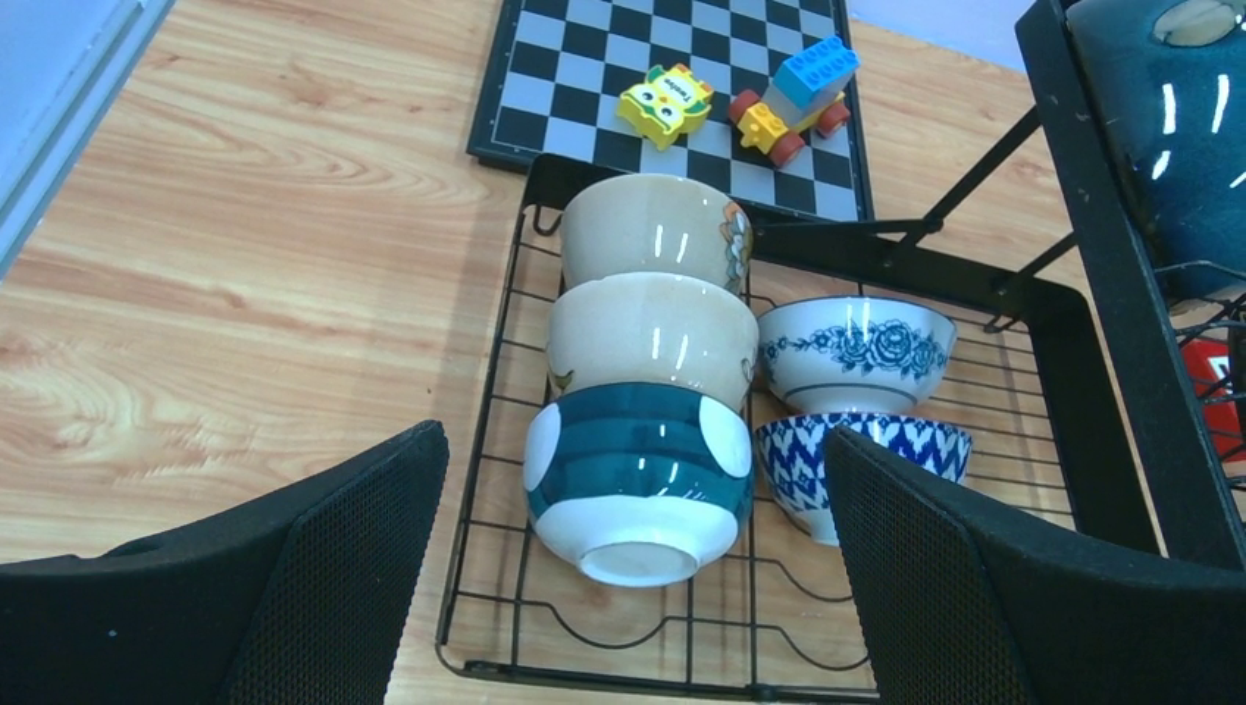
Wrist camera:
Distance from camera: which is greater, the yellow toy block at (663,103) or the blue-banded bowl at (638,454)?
yellow toy block

